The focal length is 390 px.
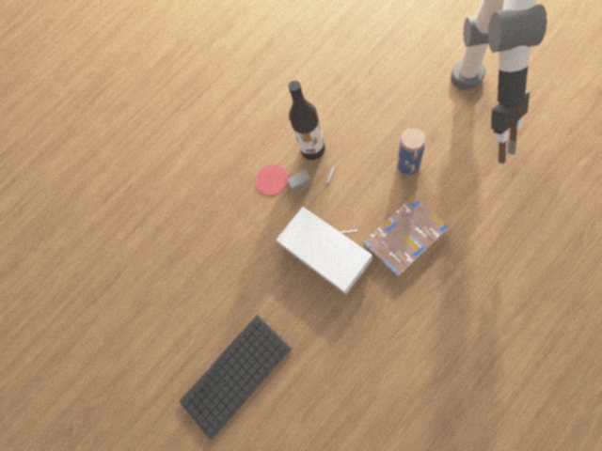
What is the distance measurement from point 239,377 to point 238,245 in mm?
360

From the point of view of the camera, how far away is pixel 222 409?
98.2 cm

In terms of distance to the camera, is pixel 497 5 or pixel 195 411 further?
pixel 195 411

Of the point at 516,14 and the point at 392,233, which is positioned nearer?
the point at 516,14

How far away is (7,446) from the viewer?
3.498 ft

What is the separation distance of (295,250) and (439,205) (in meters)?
0.415

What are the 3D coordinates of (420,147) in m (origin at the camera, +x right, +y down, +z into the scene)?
(0.302, -0.195, 0.975)

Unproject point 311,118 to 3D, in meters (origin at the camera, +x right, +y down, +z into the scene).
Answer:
(0.028, -0.275, 0.998)

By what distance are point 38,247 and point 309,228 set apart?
90.2cm

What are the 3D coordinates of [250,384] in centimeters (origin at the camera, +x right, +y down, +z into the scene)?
(-12.8, 40.7, 98.8)

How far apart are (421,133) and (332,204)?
30.9 centimetres

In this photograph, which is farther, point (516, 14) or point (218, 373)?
point (218, 373)

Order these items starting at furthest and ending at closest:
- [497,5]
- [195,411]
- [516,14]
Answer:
[195,411], [497,5], [516,14]

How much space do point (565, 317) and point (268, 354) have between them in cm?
73.0

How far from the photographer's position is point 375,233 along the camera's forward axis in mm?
1042

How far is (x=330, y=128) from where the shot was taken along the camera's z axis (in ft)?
3.946

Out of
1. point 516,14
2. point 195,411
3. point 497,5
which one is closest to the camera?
point 516,14

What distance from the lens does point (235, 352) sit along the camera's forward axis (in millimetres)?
1020

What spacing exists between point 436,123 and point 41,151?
4.421ft

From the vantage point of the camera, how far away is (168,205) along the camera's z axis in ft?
3.998

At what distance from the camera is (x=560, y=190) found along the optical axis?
3.349 ft

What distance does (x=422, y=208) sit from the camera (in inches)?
41.00

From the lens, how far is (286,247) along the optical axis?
104.6 centimetres
